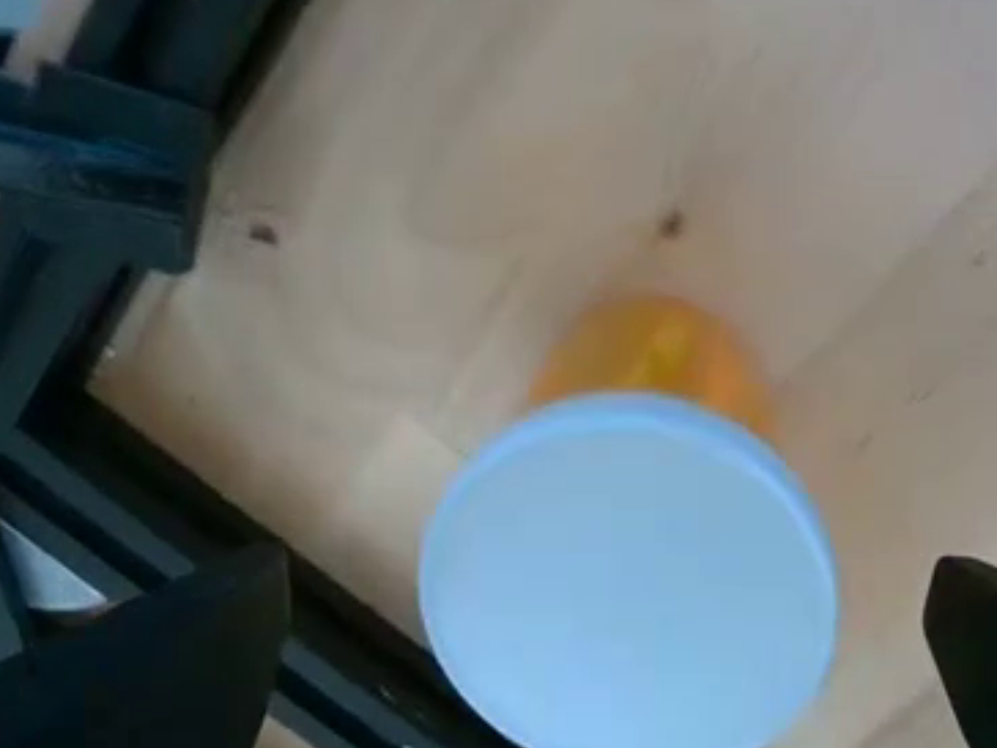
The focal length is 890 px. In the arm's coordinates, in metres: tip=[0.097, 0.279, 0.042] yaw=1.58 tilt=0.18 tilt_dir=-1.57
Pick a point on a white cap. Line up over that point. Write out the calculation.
White cap: pixel (628, 601)
Where the gripper would land: (613, 595)
Error right in the image ≈ 0.002 m
Error up in the image ≈ 0.007 m
Image right, in the arm's axes = (cos(yaw), sin(yaw)) = (cos(1.58), sin(1.58)) = (-0.009, 1.000)
Image up, in the arm's axes = (-sin(yaw), cos(yaw)) = (-1.000, -0.009)
Move = error right × image right + error up × image up = 0.002 × (-0.009, 1.000) + 0.007 × (-1.000, -0.009) = (-0.007, 0.002) m
New position = tip + move = (0.097, 0.279) + (-0.007, 0.002) = (0.090, 0.281) m
Distance to move = √((-0.007)² + 0.002²) = 0.007 m
Lined up already (within 0.02 m)? 0.007 < 0.02, so yes
